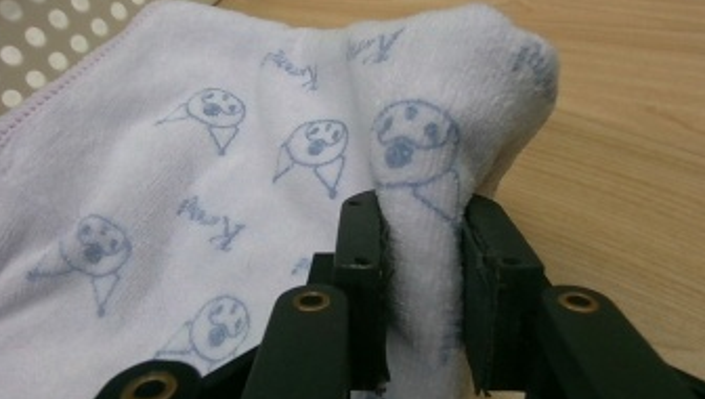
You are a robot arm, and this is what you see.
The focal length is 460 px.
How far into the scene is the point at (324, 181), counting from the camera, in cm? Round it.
11
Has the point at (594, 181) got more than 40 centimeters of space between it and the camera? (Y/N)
N
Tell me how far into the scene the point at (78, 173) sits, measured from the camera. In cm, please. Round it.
14
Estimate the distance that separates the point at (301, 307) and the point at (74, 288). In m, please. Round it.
0.08
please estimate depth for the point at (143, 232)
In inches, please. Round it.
5
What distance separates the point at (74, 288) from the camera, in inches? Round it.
5
